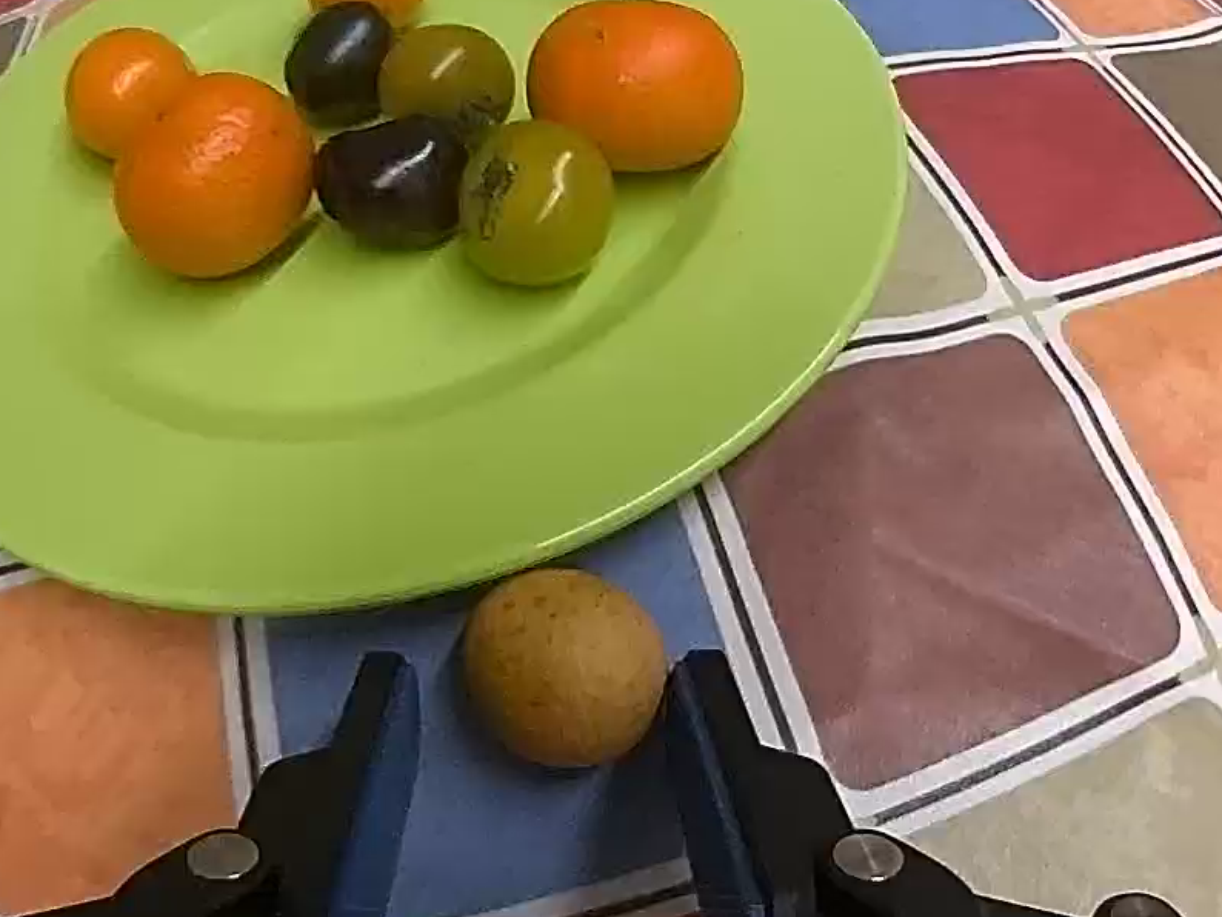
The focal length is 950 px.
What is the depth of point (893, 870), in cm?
7.5
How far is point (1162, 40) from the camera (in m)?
0.219
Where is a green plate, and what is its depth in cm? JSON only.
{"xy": [327, 426], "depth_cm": 15.3}
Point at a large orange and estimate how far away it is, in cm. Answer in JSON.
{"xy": [644, 80], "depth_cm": 16.0}
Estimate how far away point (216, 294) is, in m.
0.179
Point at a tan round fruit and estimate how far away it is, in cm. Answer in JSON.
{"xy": [557, 650], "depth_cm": 11.6}
